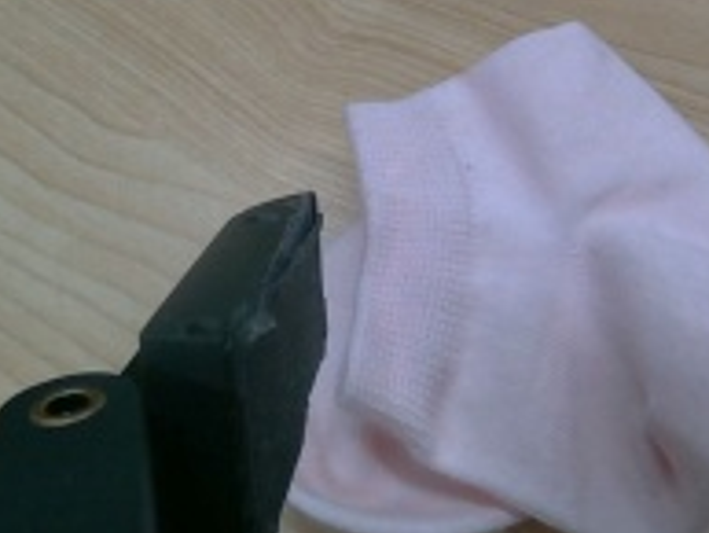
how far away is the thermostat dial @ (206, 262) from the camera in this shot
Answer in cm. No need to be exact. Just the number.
not visible
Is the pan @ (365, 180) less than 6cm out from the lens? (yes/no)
not in this picture
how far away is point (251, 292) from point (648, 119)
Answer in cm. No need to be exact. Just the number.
10
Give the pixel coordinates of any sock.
(541, 303)
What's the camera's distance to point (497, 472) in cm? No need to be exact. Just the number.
13
